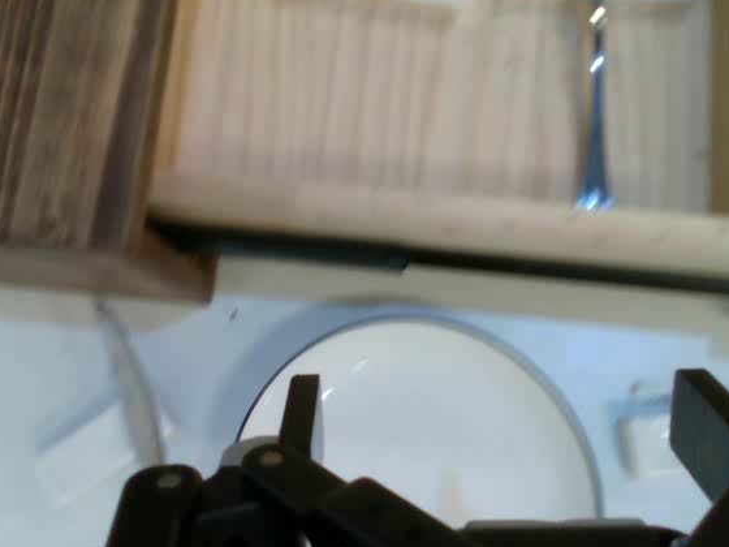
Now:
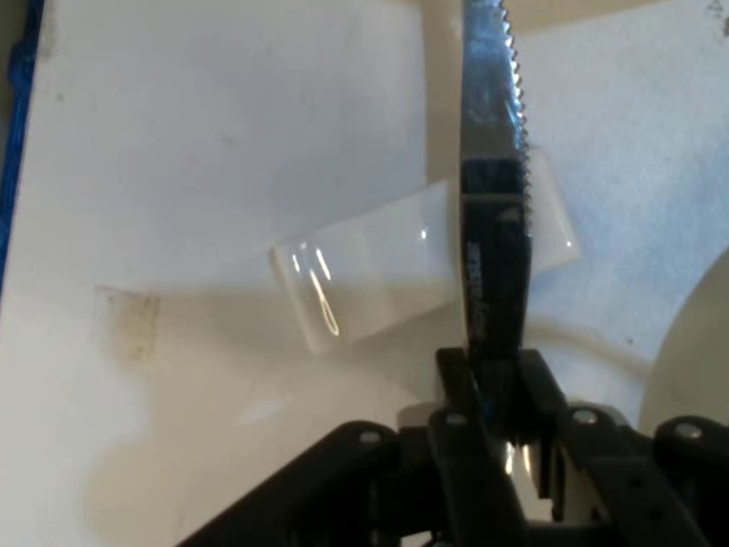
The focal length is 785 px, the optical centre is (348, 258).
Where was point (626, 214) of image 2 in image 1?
[200, 410]
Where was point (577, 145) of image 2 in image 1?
[174, 381]
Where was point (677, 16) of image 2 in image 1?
[210, 314]
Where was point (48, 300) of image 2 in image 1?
out of view
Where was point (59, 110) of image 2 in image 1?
out of view
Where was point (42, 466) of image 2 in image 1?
out of view
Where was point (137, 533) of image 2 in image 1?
out of view
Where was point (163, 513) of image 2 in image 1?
out of view
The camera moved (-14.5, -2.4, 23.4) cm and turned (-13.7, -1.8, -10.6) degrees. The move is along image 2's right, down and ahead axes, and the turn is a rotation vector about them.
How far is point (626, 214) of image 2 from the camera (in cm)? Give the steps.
In image 1: (200, 410)
Lens distortion: small
With the camera's turn undone = (200, 410) rotated by (13.7, 1.8, 10.6) degrees = (219, 194)
Parallax in x = 219 - 626 = -407 px
Pixels from centre = 219 - 348 = -129 px
Depth = (focal length * move right - pixels from centre * move ahead) / parallax = (785 * (-14.5) - (-129) * 23.4) / (-407) = (-11382.5 - (-3018.6)) / (-407) = -8363.9 / (-407) = 20.6 cm
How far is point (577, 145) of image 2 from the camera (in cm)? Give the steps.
In image 1: (174, 381)
Lens distortion: small
With the camera's turn undone = (174, 381) rotated by (13.7, 1.8, 10.6) degrees = (198, 162)
Parallax in x = 198 - 577 = -379 px
Pixels from centre = 198 - 348 = -150 px
Depth = (focal length * move right - pixels from centre * move ahead) / parallax = (785 * (-14.5) - (-150) * 23.4) / (-379) = (-11382.5 - (-3510)) / (-379) = -7872.5 / (-379) = 20.8 cm
